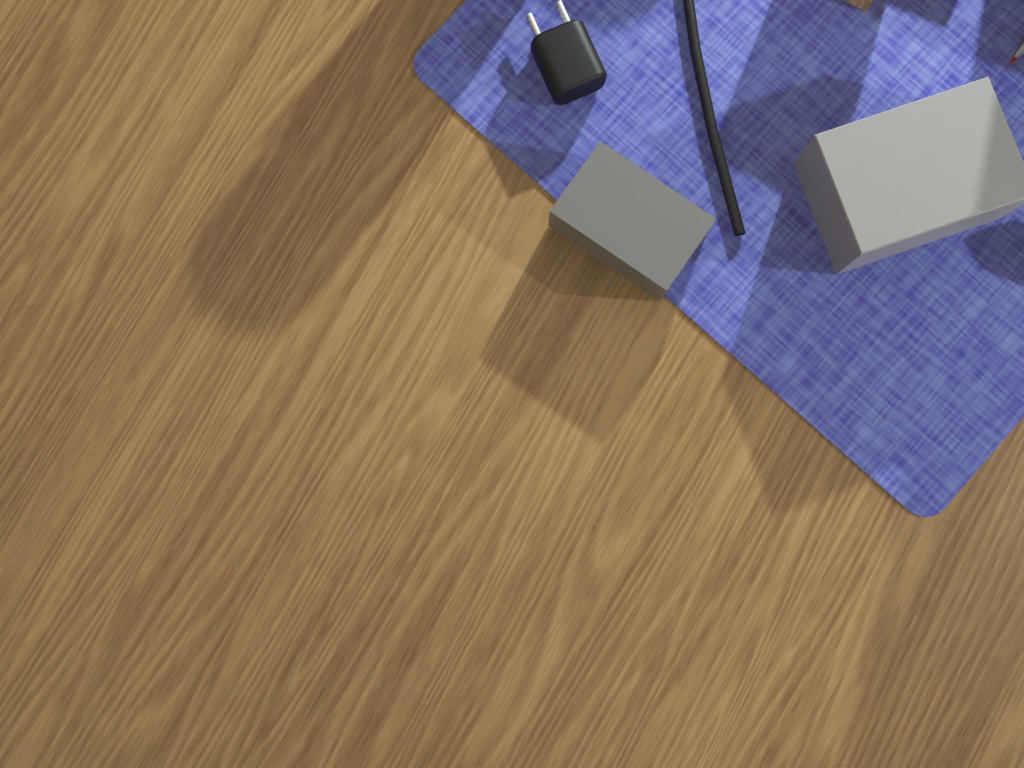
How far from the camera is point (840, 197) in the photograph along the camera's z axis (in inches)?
25.37

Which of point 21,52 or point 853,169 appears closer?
point 853,169

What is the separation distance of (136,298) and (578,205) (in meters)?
0.26

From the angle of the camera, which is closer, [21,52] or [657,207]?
[657,207]

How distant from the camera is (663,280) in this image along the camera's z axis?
0.66 m

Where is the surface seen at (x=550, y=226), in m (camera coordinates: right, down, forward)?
(0.022, -0.092, 0.692)

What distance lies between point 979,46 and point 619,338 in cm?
27.9

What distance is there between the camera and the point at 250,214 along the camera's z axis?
2.282 ft

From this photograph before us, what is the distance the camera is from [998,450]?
0.68 meters

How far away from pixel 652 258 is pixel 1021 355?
0.22m

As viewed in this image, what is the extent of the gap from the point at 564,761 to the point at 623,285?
0.885 feet

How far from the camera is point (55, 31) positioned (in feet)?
2.33

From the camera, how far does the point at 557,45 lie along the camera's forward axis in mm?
682

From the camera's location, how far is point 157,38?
71.0cm

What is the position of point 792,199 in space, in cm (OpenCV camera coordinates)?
(16.4, -10.8, 69.6)

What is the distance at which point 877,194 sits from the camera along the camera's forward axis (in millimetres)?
645
